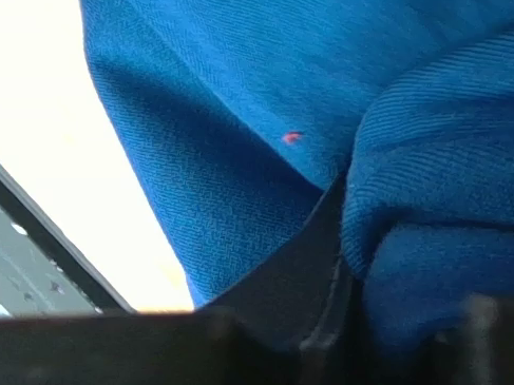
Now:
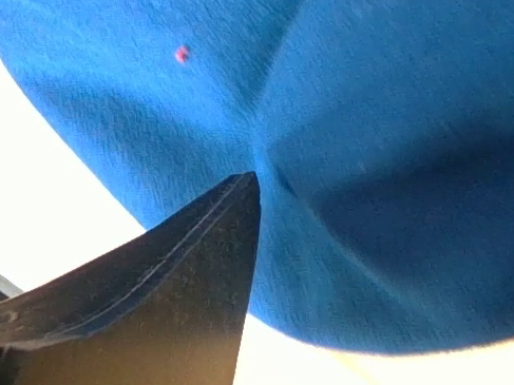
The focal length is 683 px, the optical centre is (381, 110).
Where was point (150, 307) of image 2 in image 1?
on the gripper
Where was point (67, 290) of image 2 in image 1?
on the gripper
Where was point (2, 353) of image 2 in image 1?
on the gripper
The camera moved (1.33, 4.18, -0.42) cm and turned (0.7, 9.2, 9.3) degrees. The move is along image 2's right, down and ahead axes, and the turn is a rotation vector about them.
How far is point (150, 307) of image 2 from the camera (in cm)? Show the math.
In image 1: it moves with the camera, so can't triangulate
Depth: about 8.3 cm
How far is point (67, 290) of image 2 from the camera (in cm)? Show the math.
In image 1: it moves with the camera, so can't triangulate
Depth: about 8.5 cm
